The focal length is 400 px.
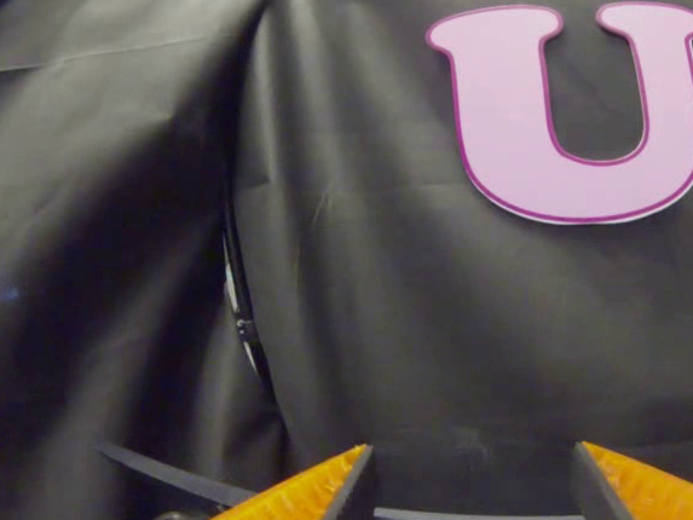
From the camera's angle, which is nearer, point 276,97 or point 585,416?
point 585,416

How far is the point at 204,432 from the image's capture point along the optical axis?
1.363ft

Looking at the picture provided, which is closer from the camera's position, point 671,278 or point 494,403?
point 671,278

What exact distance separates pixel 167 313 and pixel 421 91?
15.31 inches

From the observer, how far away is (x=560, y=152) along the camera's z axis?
0.342 meters

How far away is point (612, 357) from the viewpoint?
34.3 cm

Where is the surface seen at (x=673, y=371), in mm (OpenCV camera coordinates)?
(349, 141, 308)

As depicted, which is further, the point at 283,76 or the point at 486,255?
the point at 283,76

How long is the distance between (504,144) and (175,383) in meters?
0.461

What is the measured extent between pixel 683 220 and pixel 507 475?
41.7 cm

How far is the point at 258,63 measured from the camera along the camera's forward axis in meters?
0.438

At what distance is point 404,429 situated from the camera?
1.492 feet

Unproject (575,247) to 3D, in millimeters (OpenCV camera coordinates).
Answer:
(228, -18, 353)

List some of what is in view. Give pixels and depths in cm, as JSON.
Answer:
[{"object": "black booth wall", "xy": [422, 325], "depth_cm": 43.6}]

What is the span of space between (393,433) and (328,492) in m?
0.395

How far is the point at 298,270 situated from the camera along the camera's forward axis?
17.89 inches

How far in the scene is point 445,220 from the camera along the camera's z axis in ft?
1.357

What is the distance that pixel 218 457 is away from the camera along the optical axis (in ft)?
1.353
